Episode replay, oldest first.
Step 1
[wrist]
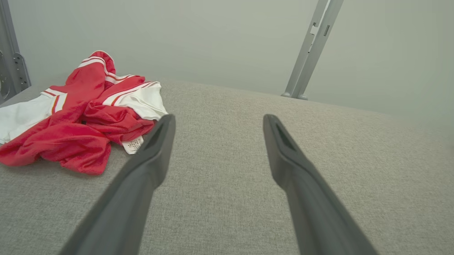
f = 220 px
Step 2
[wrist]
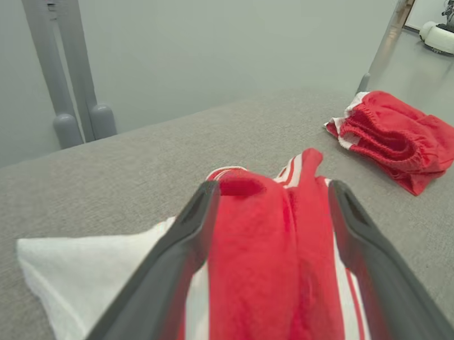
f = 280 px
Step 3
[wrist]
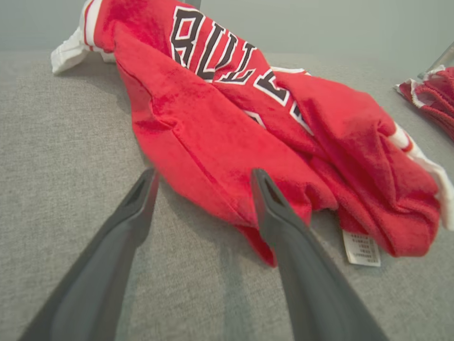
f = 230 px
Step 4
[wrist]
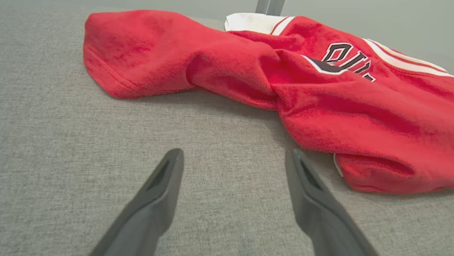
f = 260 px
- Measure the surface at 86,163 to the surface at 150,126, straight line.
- My estimate is 5.0 cm.
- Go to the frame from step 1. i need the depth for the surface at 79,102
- The depth is 25.4 cm.
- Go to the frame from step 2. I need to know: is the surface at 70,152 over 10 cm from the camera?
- Yep.
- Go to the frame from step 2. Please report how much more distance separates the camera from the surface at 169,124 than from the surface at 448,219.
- Looks like 9.1 cm.
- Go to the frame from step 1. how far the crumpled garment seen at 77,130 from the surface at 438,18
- Approximately 104.3 cm.
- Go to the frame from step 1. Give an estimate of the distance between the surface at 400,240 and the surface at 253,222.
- Looks like 16.5 cm.
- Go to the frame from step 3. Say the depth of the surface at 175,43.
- The surface at 175,43 sits about 16.9 cm away.
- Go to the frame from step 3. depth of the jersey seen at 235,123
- Close to 15.2 cm.
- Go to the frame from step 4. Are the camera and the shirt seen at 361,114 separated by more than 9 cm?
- Yep.
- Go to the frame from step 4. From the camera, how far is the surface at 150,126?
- It's 18.7 cm away.
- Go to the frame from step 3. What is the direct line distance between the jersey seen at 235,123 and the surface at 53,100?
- Close to 14.5 cm.
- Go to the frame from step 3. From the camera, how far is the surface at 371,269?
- Approximately 15.5 cm.
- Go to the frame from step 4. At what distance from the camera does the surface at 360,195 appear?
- Estimated at 18.2 cm.
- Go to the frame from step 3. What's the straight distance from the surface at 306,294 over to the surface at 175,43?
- Straight line: 17.7 cm.
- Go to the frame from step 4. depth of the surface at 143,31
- 20.7 cm or so.
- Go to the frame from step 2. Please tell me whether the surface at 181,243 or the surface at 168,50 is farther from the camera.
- I'd go with the surface at 168,50.
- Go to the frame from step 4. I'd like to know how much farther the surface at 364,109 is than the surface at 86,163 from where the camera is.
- The gap is 3.3 cm.
